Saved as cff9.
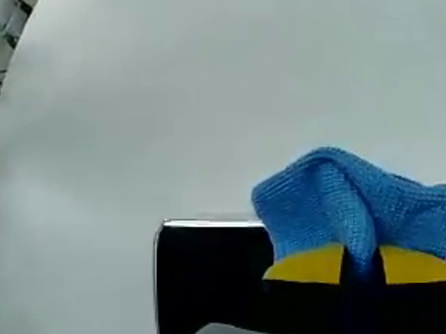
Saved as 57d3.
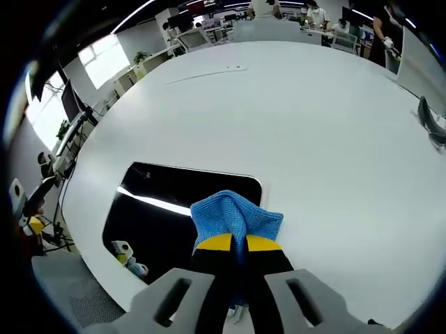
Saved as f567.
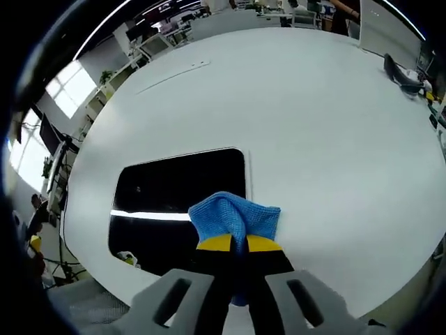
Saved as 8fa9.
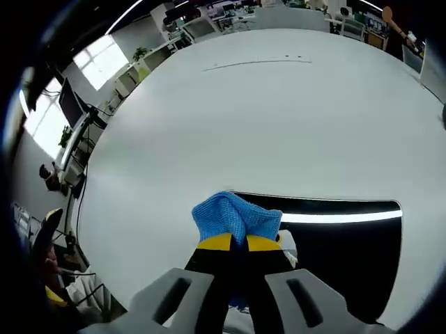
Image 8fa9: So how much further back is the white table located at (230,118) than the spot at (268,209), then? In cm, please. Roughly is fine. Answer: 8
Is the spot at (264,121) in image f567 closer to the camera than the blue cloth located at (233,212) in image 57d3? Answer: no
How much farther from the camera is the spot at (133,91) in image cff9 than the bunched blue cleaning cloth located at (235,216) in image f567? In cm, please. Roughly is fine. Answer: 15
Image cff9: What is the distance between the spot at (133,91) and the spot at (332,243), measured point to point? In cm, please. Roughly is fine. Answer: 21
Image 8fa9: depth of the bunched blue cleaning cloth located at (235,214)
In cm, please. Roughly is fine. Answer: 10
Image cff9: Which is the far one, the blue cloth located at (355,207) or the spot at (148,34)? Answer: spot at (148,34)
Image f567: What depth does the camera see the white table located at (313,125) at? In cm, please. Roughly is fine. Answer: 17
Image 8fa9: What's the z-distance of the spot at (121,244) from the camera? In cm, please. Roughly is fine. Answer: 16
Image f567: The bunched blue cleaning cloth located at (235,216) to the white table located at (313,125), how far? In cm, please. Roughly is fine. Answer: 16
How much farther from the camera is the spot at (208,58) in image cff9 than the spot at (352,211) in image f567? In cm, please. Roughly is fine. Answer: 11
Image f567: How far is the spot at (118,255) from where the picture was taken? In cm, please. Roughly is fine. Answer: 14
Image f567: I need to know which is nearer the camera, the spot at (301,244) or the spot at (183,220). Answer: spot at (301,244)
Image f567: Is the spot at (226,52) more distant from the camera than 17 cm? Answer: yes
